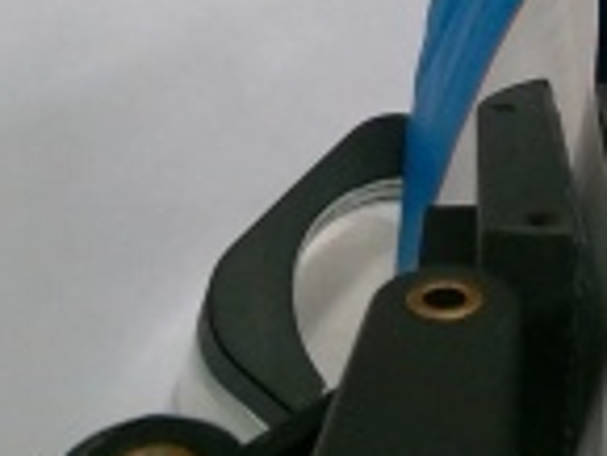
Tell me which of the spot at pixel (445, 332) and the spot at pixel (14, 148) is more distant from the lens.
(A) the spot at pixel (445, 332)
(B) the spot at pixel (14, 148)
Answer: (B)
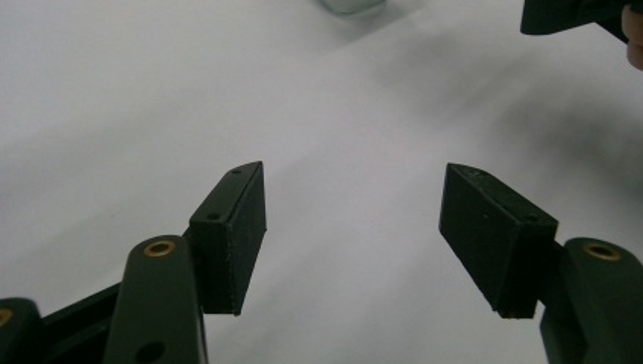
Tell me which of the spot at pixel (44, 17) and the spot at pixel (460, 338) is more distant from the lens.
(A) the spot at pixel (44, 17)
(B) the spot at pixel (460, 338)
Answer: (A)
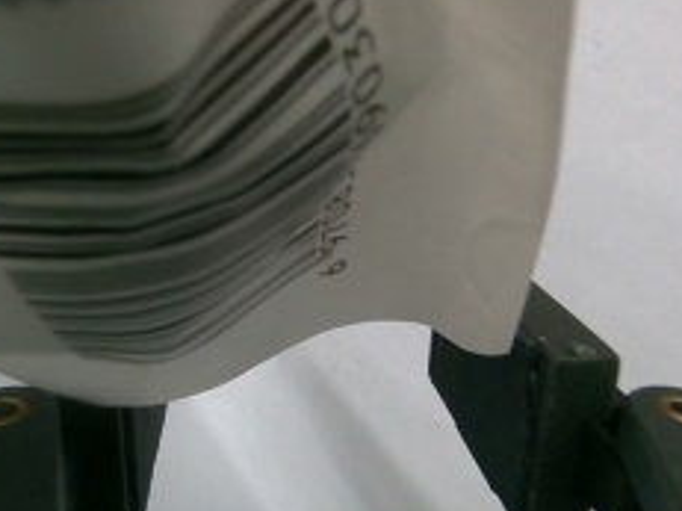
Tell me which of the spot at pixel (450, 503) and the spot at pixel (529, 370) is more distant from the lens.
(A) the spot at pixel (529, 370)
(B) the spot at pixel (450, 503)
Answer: (B)
